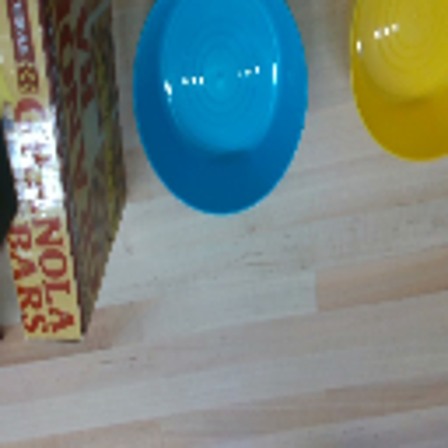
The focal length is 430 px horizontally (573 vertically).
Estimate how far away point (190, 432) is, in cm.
46.6
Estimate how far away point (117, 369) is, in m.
0.43
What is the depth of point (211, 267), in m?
0.39
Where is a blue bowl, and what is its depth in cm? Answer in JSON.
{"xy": [218, 96], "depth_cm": 33.5}
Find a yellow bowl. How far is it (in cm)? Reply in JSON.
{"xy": [407, 71], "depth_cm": 32.9}
